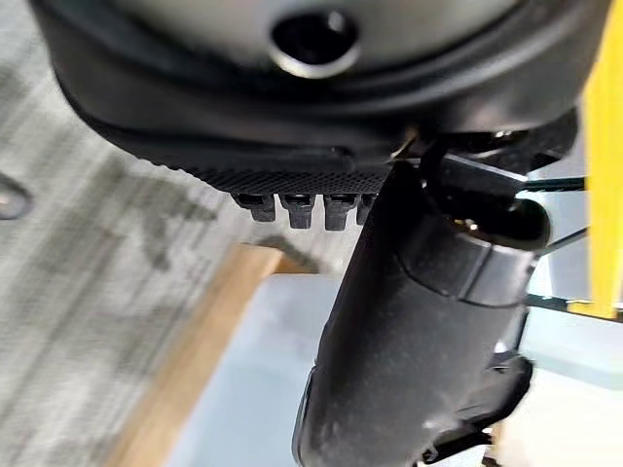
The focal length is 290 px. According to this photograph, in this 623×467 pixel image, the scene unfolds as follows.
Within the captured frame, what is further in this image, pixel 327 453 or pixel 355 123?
pixel 327 453

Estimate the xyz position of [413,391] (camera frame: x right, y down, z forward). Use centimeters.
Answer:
(2.0, 3.4, 6.8)

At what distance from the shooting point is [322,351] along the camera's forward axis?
0.079 meters

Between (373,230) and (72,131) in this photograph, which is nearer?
(373,230)

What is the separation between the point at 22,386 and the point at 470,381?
2.055ft

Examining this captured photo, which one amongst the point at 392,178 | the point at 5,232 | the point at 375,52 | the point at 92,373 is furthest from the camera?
the point at 92,373

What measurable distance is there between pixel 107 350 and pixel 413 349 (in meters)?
0.591

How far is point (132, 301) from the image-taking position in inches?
19.88

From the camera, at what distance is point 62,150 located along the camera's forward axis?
0.434m

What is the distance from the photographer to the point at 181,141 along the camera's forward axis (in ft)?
0.192

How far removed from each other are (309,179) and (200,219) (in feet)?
1.732

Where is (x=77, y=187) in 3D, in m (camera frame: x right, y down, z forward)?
(-0.381, -0.090, 0.449)

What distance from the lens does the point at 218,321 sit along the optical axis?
0.544 m

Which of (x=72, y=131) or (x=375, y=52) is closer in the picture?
(x=375, y=52)

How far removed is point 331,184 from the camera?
0.311 ft

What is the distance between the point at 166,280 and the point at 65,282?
0.458 feet

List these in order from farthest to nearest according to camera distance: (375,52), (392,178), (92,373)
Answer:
(92,373)
(392,178)
(375,52)

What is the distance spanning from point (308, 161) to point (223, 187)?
0.202ft

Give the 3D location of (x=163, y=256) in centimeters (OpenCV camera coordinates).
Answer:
(-29.2, 1.9, 52.7)

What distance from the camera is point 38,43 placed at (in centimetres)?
40.1

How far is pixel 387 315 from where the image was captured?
0.205 ft

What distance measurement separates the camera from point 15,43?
1.260 ft

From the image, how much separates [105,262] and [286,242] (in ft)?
1.122
